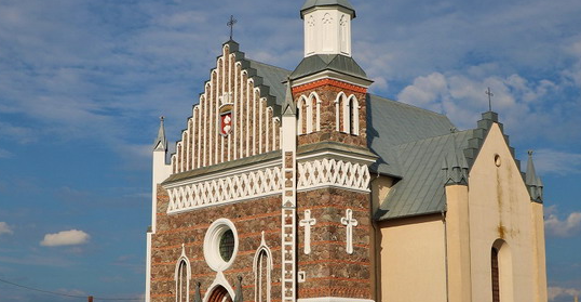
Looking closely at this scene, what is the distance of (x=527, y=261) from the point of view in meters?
39.2

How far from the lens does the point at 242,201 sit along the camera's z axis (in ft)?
122

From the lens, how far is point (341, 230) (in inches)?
1386

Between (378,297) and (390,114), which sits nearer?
(378,297)

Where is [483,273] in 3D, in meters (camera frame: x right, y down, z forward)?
(7.18, 4.54, 36.61)

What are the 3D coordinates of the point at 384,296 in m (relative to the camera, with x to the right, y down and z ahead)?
(3.58, 5.48, 37.17)

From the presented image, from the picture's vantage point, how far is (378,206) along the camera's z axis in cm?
3819

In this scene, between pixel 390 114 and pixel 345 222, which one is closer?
pixel 345 222

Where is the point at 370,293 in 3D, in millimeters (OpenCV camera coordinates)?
(2949, 5228, 35986)

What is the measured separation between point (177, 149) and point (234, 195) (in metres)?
4.54

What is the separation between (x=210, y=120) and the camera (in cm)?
3953

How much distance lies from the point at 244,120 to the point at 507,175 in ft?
35.0

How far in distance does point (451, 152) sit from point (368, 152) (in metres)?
3.70

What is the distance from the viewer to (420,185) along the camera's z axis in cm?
3771

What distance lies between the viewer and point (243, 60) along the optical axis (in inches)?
1514

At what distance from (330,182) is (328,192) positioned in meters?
0.38

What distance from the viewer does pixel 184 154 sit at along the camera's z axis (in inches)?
1595

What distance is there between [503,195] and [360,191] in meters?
6.26

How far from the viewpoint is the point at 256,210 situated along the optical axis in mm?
36627

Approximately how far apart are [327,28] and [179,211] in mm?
9704
